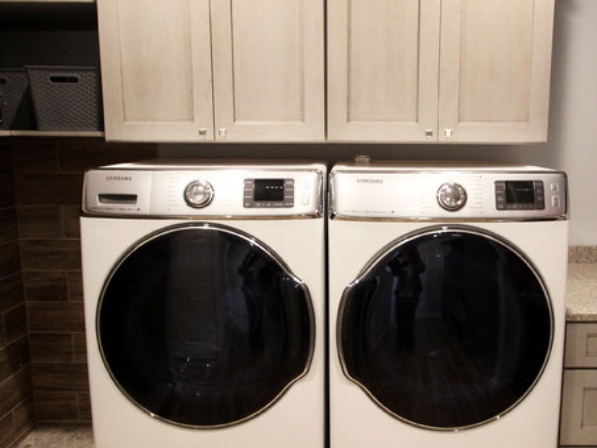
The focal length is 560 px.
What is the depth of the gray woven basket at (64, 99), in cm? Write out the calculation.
Edge pixels: (31, 98), (101, 98)
Actual size ≈ 23.7 cm
Size in pixels = 101 - 31 = 70 px
Depth = focal length × actual size / size in pixels = 560 × 23.7 / 70 = 189.6 cm
